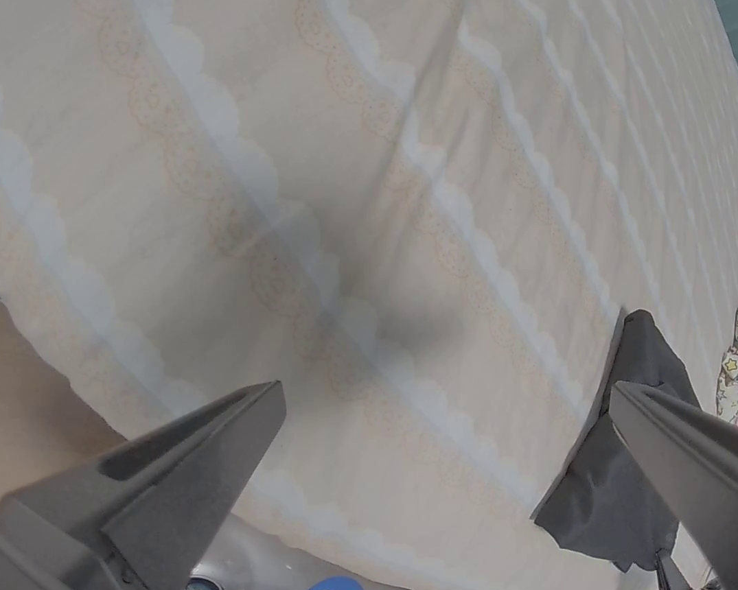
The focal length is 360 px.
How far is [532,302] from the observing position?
0.672ft

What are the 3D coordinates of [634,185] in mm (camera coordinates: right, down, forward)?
(239, -92, 254)

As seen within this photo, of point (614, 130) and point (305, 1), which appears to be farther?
point (614, 130)

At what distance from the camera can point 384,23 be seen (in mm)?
143

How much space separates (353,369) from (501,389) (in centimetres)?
9.4

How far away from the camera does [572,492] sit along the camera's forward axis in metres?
0.22

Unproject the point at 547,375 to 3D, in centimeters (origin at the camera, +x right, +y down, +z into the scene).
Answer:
(11.5, 5.7, 21.8)

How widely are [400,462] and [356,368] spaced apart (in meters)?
0.06

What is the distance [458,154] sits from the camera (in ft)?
0.56

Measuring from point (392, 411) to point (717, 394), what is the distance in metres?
0.64

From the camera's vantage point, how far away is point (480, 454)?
0.20m

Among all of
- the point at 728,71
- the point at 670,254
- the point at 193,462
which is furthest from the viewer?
the point at 728,71

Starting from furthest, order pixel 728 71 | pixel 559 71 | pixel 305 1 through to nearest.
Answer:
pixel 728 71, pixel 559 71, pixel 305 1

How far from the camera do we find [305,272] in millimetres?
147

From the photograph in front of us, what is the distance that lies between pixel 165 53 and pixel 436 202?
136 mm

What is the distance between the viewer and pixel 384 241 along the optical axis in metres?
0.16

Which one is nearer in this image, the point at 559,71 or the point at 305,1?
the point at 305,1

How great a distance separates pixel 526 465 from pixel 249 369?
7.31 inches

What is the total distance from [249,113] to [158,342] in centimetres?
9.3

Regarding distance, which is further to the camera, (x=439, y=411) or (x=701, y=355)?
(x=701, y=355)

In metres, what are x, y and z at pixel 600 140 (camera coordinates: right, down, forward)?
(0.182, -0.118, 0.226)

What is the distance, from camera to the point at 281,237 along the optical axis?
0.14 meters

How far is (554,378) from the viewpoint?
0.22 meters
